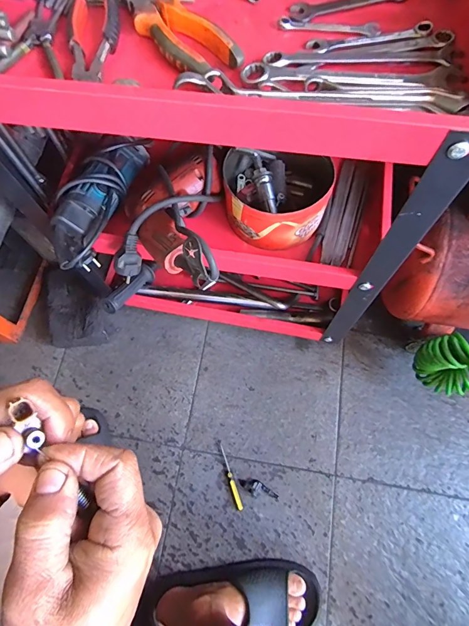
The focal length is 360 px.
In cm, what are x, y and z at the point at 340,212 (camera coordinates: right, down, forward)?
(16.2, -15.3, 55.8)

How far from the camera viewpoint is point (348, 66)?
0.340m

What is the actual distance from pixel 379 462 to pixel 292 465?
16.5 cm

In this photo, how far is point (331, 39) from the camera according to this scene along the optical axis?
0.355 meters

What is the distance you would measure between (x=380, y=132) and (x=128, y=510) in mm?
319

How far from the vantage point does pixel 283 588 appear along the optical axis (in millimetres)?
591

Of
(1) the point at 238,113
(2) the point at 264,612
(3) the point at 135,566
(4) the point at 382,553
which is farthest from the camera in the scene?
(4) the point at 382,553

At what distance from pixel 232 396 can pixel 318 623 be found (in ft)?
1.304

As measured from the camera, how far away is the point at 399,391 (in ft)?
2.446

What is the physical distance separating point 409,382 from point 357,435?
0.157 metres

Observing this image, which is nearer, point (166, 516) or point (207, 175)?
point (207, 175)

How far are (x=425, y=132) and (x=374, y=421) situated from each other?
1.894 feet

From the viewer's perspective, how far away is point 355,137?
0.302 metres

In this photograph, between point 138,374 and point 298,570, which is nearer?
point 298,570

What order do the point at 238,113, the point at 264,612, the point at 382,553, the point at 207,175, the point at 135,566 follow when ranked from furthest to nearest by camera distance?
the point at 382,553 > the point at 264,612 > the point at 207,175 > the point at 238,113 > the point at 135,566

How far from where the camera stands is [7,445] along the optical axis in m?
0.195

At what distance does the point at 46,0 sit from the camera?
385 millimetres

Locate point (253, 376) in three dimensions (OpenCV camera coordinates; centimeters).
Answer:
(4.0, 13.2, 76.2)

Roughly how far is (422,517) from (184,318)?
591mm

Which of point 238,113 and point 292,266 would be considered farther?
point 292,266

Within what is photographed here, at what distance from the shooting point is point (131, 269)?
49.4cm

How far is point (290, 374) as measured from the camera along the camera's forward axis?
2.500 ft

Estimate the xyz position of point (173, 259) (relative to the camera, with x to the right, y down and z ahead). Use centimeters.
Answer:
(-7.0, -6.2, 42.0)
